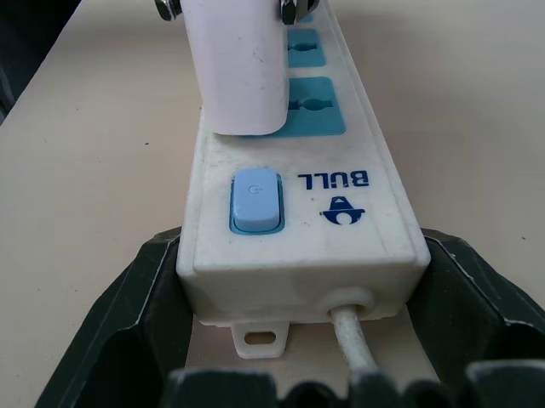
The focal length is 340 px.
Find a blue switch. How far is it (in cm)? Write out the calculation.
Pixel: (256, 197)
Edges: (232, 200), (279, 200)
Size in pixels = 279 - 232 = 47 px
True size ≈ 1.1 cm
Distance = focal length × true size / size in pixels = 340 × 1.1 / 47 = 8.0 cm
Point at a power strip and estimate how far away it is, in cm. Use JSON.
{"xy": [301, 229], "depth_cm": 7.8}
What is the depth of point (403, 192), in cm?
8.5
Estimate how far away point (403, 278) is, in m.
0.07
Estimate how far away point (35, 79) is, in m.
0.21
